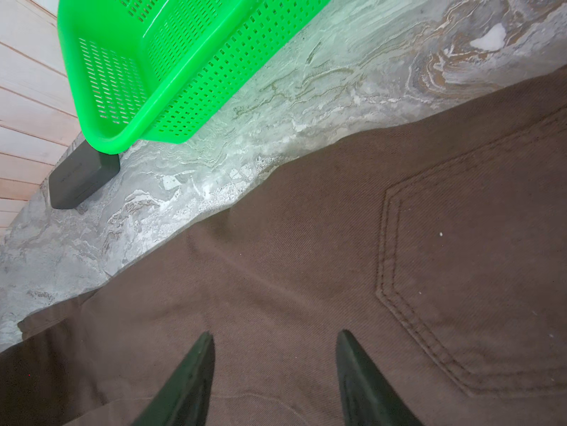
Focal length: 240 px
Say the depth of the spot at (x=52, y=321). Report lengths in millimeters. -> It's about 426 mm away.
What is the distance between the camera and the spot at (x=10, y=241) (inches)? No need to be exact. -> Roughly 21 in from the viewpoint.
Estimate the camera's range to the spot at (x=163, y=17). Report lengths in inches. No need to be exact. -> It's roughly 13 in from the lens.
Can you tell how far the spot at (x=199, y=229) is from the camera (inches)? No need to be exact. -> About 10 in from the camera.
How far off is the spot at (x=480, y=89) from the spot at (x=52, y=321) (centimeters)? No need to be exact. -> About 69 cm.
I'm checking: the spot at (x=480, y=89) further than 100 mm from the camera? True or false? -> True.
